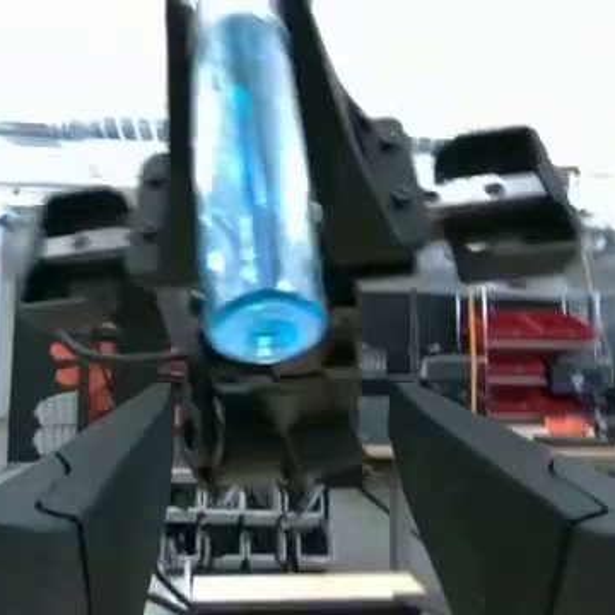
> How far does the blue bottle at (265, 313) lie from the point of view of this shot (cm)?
11.5 cm
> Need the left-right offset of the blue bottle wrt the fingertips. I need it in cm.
left 0.3 cm
